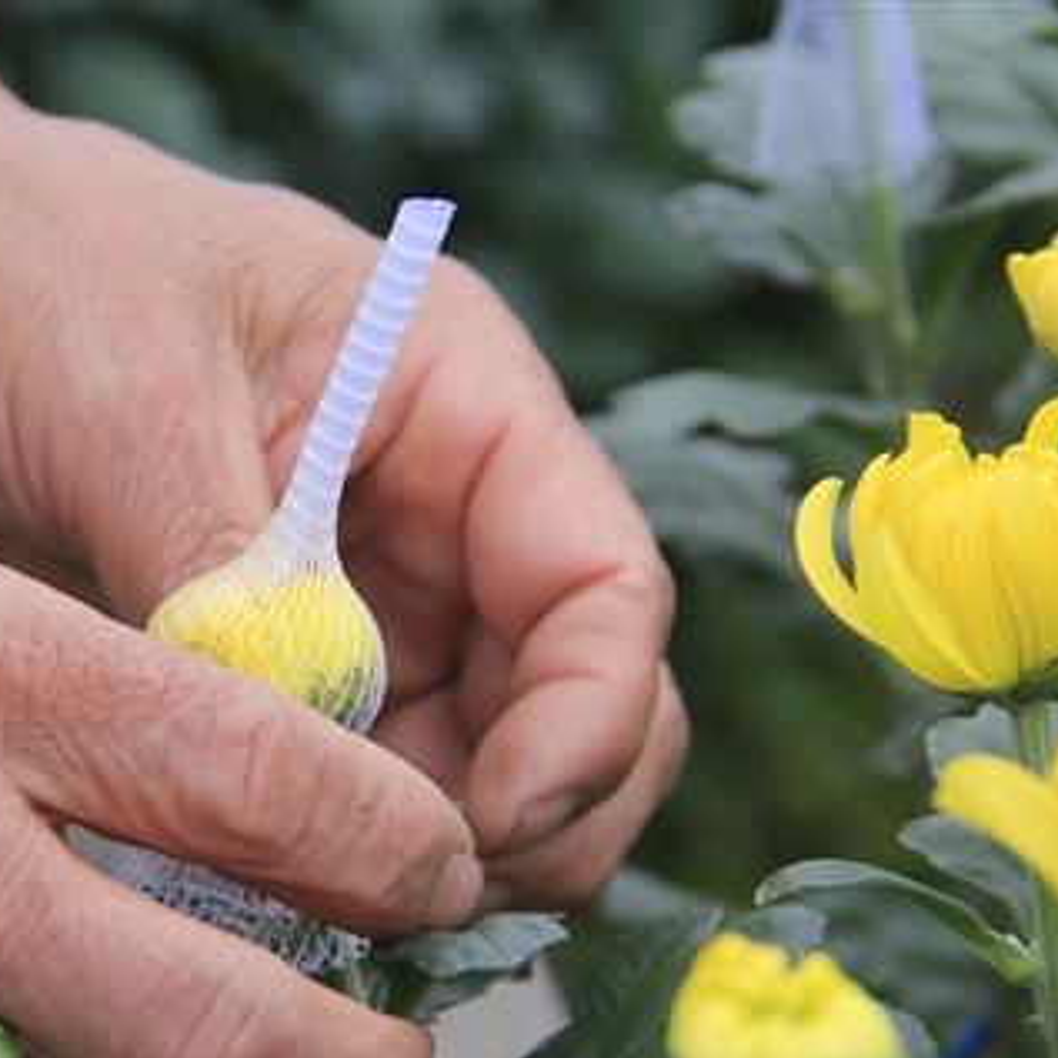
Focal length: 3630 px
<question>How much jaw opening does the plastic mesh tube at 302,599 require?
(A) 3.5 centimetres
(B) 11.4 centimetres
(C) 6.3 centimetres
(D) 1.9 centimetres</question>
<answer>A</answer>
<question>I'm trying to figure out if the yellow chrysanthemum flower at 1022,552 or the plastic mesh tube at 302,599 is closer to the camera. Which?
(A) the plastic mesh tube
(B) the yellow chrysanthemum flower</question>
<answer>B</answer>
